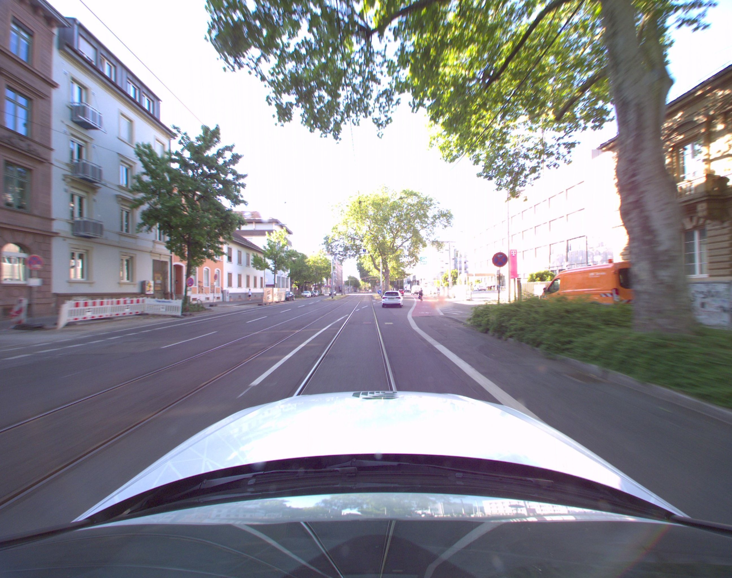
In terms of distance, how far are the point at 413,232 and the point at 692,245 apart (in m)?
34.3

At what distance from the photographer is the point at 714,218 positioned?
11.9 metres

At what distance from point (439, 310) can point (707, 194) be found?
537 inches

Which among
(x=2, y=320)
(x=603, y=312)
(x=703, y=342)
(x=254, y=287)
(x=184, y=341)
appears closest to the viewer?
(x=703, y=342)

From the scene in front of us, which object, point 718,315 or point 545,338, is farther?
point 718,315

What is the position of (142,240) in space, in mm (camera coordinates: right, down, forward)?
(-17675, -3573, 21192)

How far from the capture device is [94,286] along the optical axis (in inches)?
685

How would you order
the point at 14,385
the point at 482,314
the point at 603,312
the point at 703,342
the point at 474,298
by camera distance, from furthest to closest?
the point at 474,298 > the point at 482,314 > the point at 603,312 > the point at 14,385 > the point at 703,342

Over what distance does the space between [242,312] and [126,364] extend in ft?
52.5

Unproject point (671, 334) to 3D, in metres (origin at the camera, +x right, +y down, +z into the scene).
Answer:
(4.78, 0.75, 4.36)

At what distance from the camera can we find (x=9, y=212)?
13.2 metres

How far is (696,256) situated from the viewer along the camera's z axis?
13.0m

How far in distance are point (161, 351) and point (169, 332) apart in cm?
439

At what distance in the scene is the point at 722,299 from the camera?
8.86 meters

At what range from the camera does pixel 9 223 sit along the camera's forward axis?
13215 millimetres

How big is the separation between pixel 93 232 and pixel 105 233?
184 centimetres

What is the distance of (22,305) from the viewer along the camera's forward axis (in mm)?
13710

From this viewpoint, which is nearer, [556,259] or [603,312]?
[603,312]

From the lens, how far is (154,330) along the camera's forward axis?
38.1 ft

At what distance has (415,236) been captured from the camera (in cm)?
4703

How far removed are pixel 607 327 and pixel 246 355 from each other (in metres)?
8.29

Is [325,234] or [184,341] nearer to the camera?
[184,341]

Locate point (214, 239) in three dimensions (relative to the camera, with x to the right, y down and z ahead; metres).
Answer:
(-13.43, -4.04, 23.50)
